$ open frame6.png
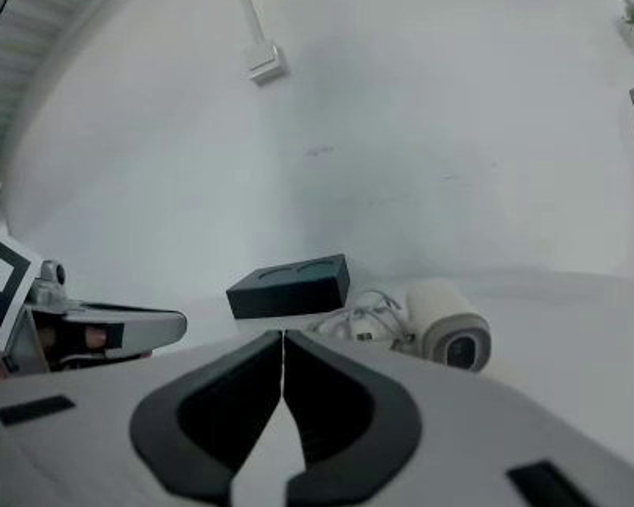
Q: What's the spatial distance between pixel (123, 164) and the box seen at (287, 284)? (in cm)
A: 77.8 centimetres.
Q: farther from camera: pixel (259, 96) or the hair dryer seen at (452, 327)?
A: Pixel (259, 96).
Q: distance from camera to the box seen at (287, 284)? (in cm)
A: 45.7 centimetres.
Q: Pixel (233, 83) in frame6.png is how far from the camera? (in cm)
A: 50.3 centimetres.
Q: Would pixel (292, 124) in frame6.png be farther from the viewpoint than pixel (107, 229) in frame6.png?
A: No.
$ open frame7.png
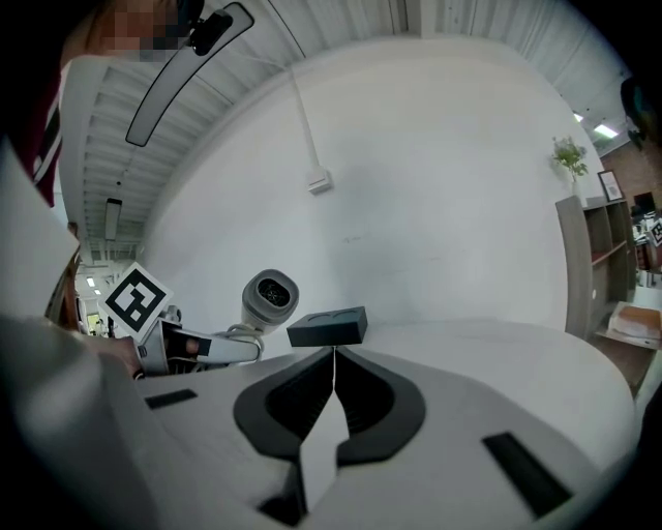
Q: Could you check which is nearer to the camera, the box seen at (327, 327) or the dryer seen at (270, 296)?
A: The dryer.
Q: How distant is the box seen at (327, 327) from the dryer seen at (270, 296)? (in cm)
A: 30.1 centimetres.
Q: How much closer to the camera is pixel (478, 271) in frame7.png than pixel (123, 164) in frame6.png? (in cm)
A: 23.9 centimetres.
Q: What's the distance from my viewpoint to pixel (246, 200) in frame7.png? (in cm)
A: 72.9 centimetres.
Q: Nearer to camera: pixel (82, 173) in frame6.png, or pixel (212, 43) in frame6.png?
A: Pixel (212, 43) in frame6.png.
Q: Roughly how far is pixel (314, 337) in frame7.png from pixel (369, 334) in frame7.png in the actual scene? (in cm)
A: 17.3 centimetres.
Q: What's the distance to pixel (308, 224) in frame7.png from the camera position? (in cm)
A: 60.9 centimetres.
